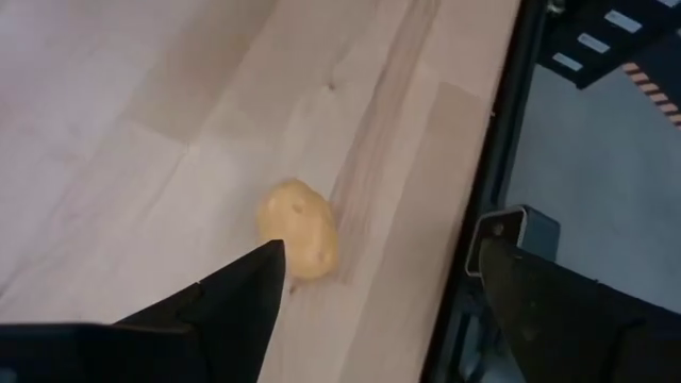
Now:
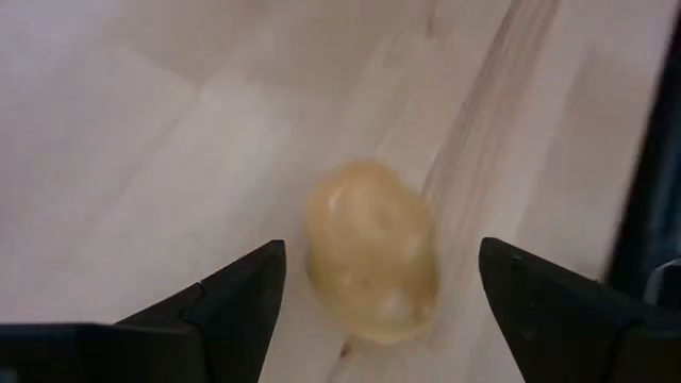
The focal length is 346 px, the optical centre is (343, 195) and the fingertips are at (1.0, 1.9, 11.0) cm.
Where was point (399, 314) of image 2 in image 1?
[312, 259]
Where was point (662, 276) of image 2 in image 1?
[478, 226]
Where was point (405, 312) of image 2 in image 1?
[317, 258]
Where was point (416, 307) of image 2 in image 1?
[321, 254]
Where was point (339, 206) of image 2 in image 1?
[273, 207]
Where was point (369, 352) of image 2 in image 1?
[305, 288]
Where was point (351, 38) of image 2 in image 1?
[279, 98]
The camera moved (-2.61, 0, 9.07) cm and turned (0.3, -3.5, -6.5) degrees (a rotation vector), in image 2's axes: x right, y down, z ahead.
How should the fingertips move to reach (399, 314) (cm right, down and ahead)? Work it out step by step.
Match in image 1: (312, 259)
Lens distortion: small
Without the rotation = (312, 259) rotated by (-0.3, 3.5, 6.5) degrees = (326, 258)
Parallax in x = 326 - 399 = -73 px
Pixels from centre = 326 - 343 = -17 px
Depth = (focal length · move right - pixels from centre · move ahead) / parallax = (346 · (-2.61) - (-17) · 9.07) / (-73) = (-903.06 - (-154.19)) / (-73) = -748.87 / (-73) = 10.3 cm
Right of the camera = (x - centre x) · depth / focal length = (399 - 343) · 10.3 / 346 = 1.7 cm
Down from the camera = (y - centre y) · depth / focal length = (314 - 195) · 10.3 / 346 = 3.5 cm
Offset = (right, down, depth) - fingertips = (1.7, 3.5, 10.3) - (1.0, 1.9, 11.0) = (0.7, 1.6, -0.7) cm
Between the fingers? maybe
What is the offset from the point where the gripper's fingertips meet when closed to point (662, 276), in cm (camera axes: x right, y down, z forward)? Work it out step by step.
Match in image 1: (478, 226)
Lens distortion: small
Without the rotation = (478, 226) rotated by (-0.3, 3.5, 6.5) degrees = (498, 245)
Parallax in x = 498 - 662 = -164 px
Pixels from centre = 498 - 343 = 155 px
Depth = (focal length · move right - pixels from centre · move ahead) / parallax = (346 · (-2.61) - 155 · 9.07) / (-164) = (-903.06 - 1405.85) / (-164) = -2308.91 / (-164) = 14.1 cm
Right of the camera ≈ 13.2 cm
Down from the camera ≈ 3.4 cm
Offset = (right, down, depth) - fingertips = (13.2, 3.4, 14.1) - (1.0, 1.9, 11.0) = (12.2, 1.5, 3.1) cm
Between the fingers? no
